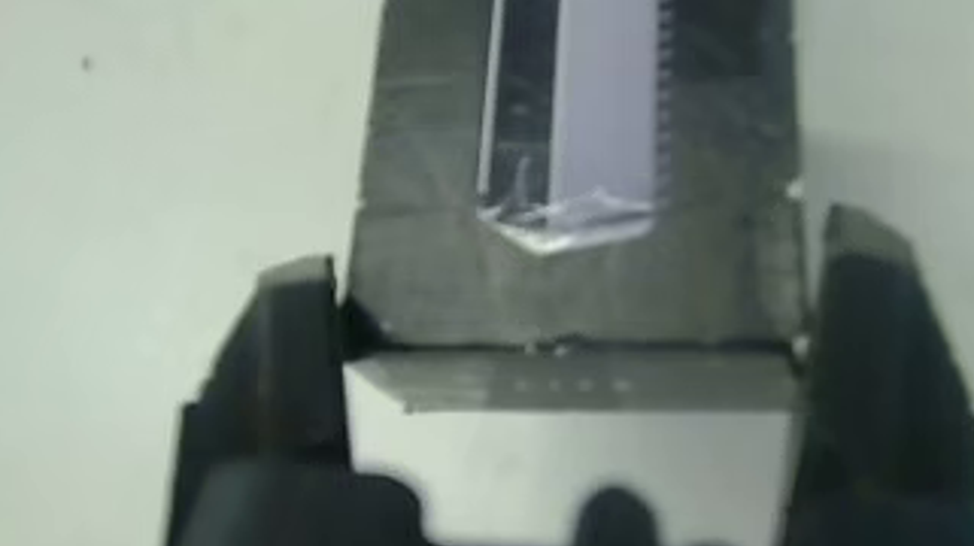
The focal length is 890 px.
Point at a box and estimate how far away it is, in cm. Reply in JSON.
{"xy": [581, 165], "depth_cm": 11.9}
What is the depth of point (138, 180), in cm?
22.4
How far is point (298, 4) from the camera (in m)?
0.242
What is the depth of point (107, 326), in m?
0.208
